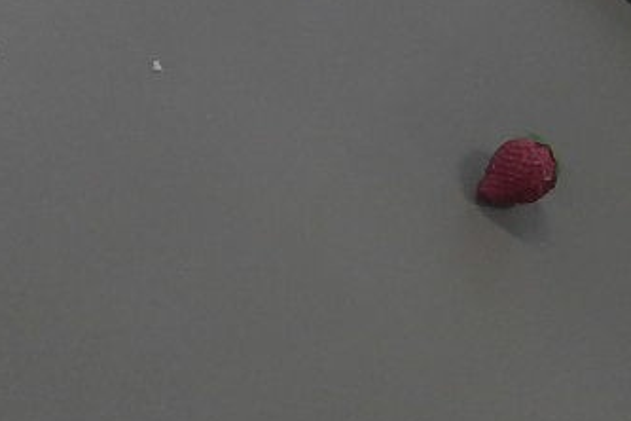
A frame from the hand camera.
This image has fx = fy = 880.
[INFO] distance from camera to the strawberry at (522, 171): 40.2 cm
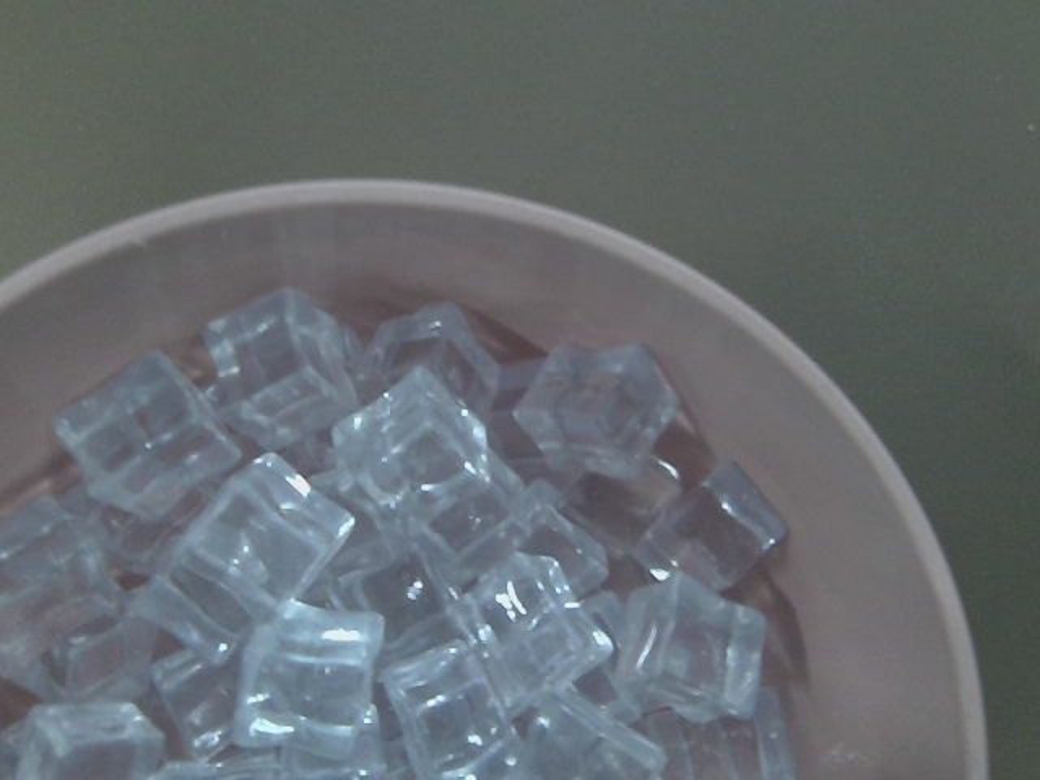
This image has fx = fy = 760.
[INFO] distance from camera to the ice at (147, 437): 15.4 cm
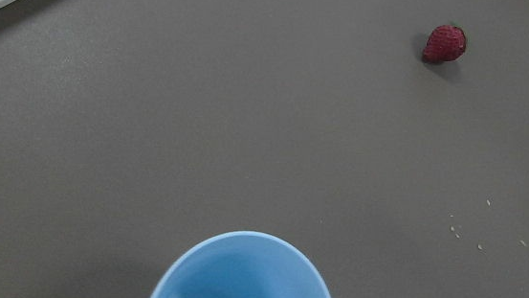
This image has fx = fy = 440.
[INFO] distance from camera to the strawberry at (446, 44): 36.7 cm
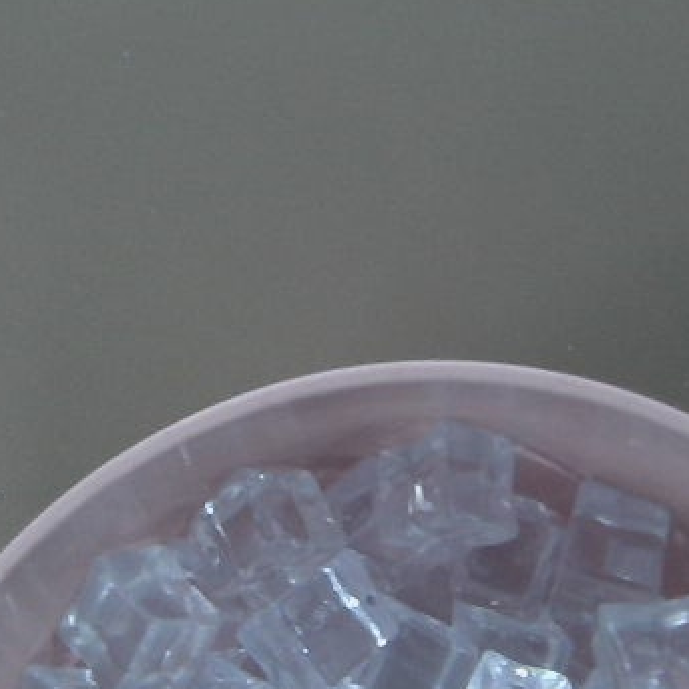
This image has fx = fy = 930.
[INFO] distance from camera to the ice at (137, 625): 18.9 cm
